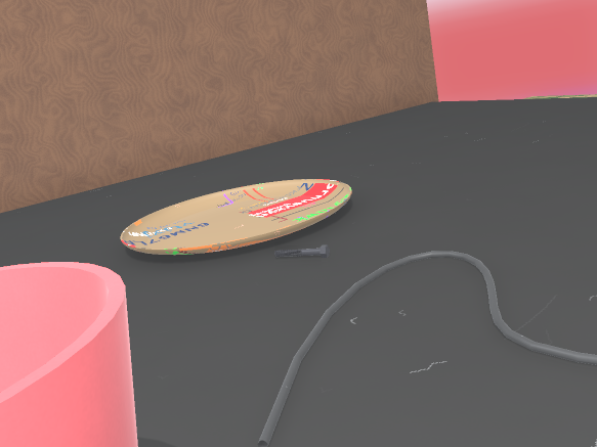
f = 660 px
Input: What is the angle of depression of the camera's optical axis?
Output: 15°
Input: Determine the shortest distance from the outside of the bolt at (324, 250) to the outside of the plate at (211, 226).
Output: 1.7 cm
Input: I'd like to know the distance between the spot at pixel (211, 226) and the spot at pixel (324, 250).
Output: 13.3 cm
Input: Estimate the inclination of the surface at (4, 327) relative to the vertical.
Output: 11°
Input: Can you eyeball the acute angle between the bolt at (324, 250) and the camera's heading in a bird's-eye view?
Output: 65°
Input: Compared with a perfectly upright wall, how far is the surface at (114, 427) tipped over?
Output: 10°
